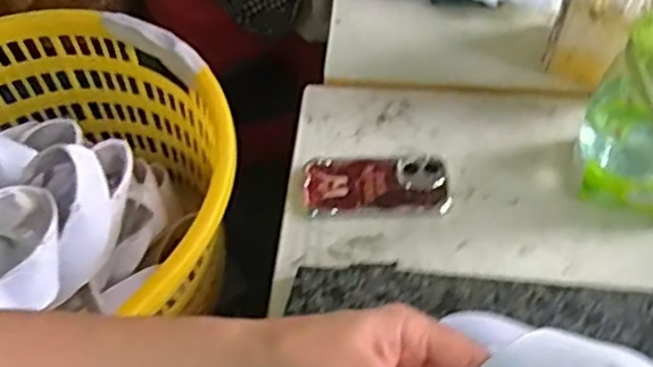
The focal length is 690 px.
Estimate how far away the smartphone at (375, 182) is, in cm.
80.6
